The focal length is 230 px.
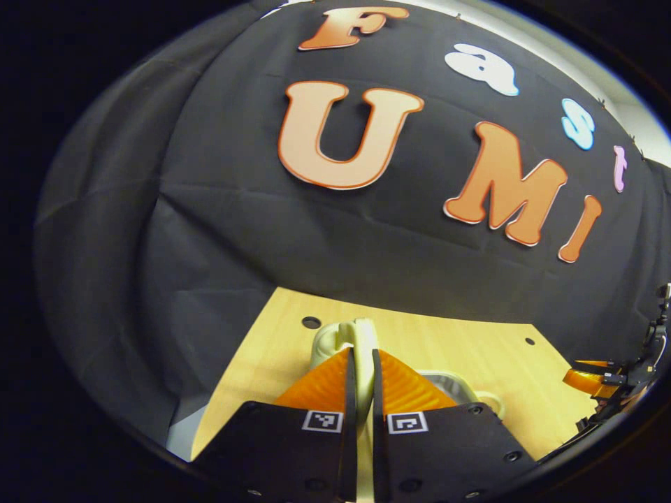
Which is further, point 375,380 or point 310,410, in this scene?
point 375,380

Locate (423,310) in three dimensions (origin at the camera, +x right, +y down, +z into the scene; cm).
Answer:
(29.8, 23.1, 68.8)

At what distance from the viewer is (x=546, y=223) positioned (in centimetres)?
44.4

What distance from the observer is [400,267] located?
0.613m

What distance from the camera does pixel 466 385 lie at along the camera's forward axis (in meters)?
0.334

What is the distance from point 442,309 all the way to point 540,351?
0.490m

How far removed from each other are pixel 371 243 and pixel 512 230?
42.2cm

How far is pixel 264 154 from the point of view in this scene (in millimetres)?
488

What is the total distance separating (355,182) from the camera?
49.7cm

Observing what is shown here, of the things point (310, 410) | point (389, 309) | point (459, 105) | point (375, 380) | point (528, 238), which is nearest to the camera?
point (310, 410)

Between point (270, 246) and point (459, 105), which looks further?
point (270, 246)

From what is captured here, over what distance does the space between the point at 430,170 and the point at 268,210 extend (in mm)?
424

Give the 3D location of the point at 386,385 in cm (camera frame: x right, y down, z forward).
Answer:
(2.3, 7.7, 9.0)

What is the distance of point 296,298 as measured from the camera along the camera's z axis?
70.1 cm

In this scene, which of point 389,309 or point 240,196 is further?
point 389,309

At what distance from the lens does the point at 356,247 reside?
1.966ft

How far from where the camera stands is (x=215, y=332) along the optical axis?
0.640m

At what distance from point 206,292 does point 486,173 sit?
2.962 feet

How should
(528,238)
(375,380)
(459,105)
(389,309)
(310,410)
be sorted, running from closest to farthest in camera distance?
(310,410) → (375,380) → (459,105) → (528,238) → (389,309)

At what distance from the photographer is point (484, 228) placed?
1.647 ft

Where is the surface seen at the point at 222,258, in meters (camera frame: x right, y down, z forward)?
(-0.353, 0.022, 0.626)

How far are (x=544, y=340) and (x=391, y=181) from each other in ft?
3.151

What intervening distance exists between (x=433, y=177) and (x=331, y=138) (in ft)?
0.860
